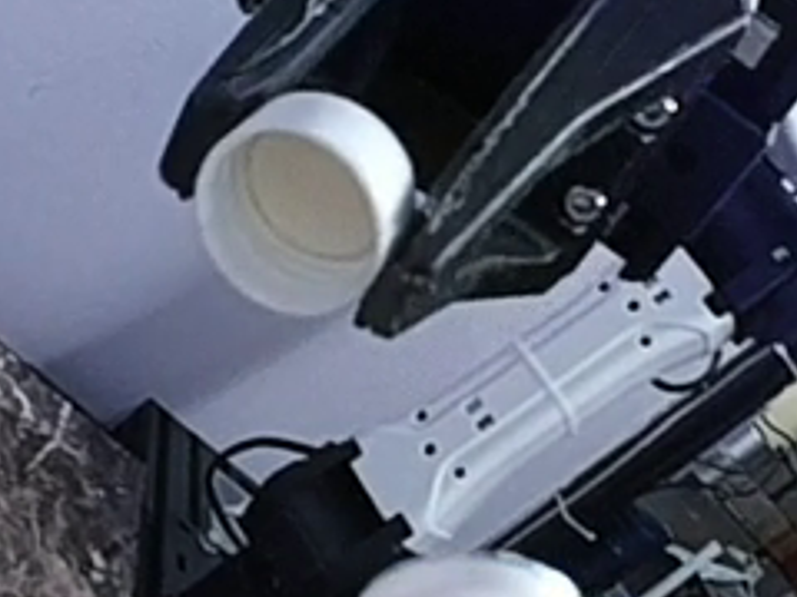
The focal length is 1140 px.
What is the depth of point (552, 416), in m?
0.545
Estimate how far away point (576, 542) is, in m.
0.876
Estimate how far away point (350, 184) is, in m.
0.129
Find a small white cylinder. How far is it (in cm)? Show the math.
Position in the image: (307, 187)
Edges: (235, 130), (376, 271)
Size in the image = sqrt((376 - 235)^2 + (271 - 130)^2) = 199 px
Actual size: about 2.3 cm
Distance from the camera = focal length * actual size / size in the image = 1140 * 2.3 / 199 = 13.2 cm
